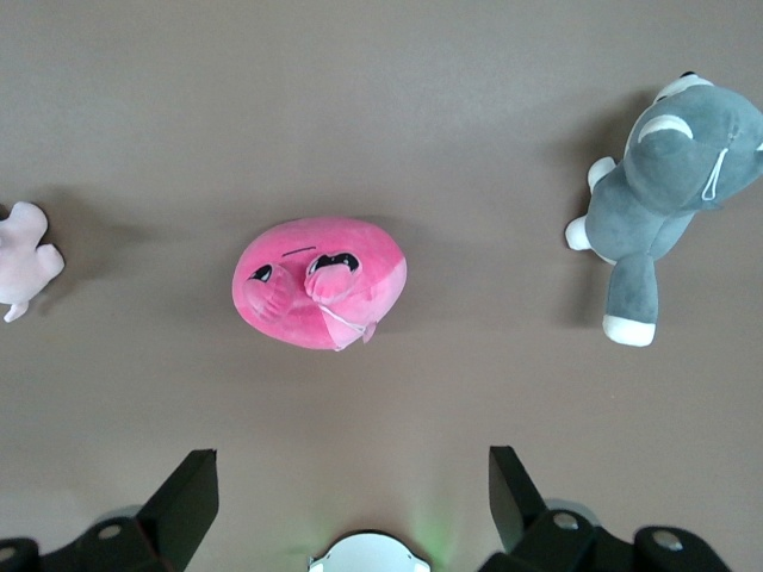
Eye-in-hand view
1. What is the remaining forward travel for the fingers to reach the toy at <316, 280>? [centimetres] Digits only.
23.9
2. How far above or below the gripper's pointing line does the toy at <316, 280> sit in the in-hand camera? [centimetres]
3.9 up
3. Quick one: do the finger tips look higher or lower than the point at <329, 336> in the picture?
lower
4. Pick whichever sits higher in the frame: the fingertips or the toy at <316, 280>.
the toy at <316, 280>
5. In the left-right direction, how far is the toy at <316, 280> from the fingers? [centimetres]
4.5 left
